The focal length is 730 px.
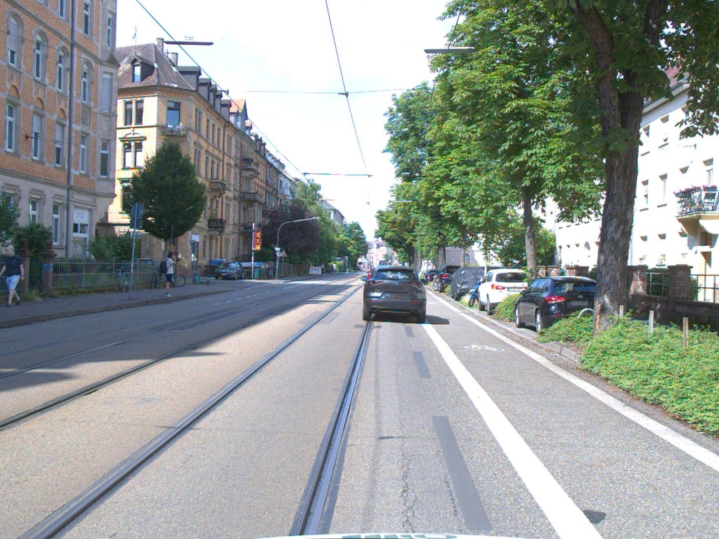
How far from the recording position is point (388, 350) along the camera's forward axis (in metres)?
13.2

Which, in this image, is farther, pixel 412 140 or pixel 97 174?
pixel 412 140

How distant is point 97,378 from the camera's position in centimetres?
928

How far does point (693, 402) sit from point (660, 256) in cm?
3323

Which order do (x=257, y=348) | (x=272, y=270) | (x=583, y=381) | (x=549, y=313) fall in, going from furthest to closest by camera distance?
(x=272, y=270), (x=549, y=313), (x=257, y=348), (x=583, y=381)

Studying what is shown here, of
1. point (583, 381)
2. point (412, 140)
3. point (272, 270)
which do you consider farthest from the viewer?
point (272, 270)

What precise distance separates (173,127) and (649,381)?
211ft

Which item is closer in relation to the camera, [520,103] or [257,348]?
[257,348]

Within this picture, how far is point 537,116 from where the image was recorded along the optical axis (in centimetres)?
2173

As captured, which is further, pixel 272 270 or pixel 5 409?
pixel 272 270

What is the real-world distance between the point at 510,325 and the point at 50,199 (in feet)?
88.0

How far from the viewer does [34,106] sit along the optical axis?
35680 millimetres

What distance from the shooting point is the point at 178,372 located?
10042 mm

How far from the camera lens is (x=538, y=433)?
22.6 feet

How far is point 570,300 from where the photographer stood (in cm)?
1722

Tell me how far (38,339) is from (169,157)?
37.0 metres

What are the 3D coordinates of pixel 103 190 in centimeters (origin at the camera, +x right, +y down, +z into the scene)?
(-1540, -452, 4369)

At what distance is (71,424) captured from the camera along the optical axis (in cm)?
664

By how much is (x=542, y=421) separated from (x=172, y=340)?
8425 millimetres

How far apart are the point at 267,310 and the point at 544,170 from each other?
9.61 m

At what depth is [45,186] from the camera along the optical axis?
37024 mm

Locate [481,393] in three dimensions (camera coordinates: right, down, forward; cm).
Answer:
(150, 145, 888)

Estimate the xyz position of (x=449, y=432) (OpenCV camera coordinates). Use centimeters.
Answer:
(84, 144, 673)
